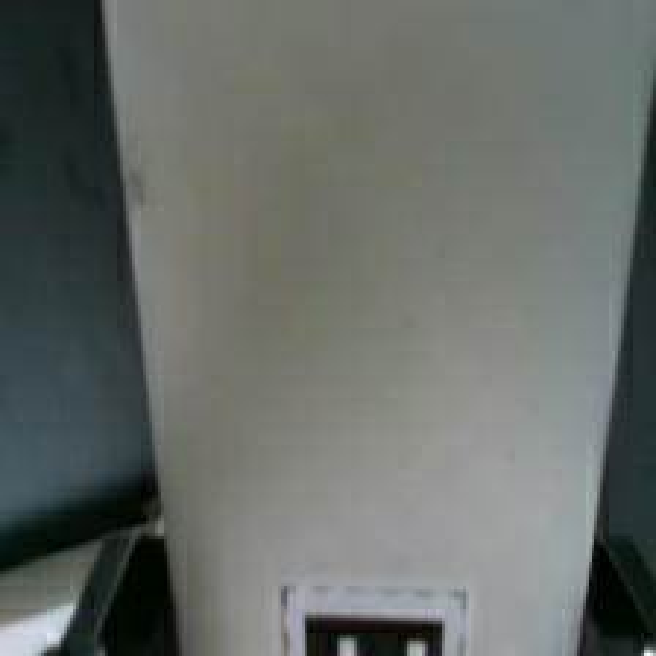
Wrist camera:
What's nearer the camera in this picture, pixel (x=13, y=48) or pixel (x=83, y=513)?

That's pixel (x=13, y=48).

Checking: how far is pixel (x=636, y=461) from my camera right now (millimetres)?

Roughly 257 mm from the viewpoint.

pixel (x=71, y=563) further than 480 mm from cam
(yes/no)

No.

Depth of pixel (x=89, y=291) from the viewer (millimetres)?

About 232 mm from the camera.

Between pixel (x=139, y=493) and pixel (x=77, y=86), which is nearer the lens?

Pixel (x=77, y=86) is closer to the camera.

